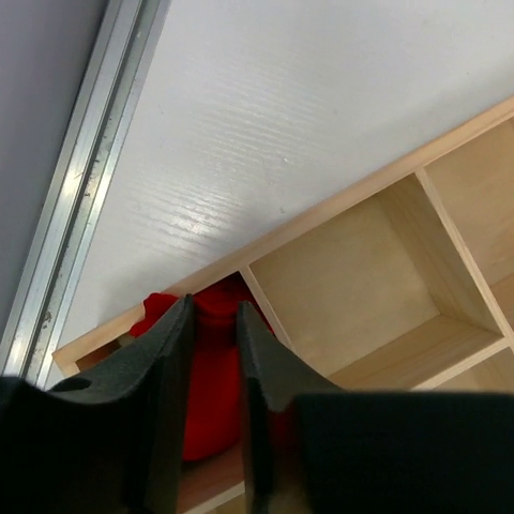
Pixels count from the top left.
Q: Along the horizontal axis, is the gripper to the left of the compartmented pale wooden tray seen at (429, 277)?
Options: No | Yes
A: Yes
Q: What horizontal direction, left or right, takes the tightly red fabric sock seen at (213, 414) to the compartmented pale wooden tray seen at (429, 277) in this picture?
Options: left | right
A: right
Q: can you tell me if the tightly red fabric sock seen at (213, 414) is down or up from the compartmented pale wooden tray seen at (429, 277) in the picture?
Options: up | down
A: down
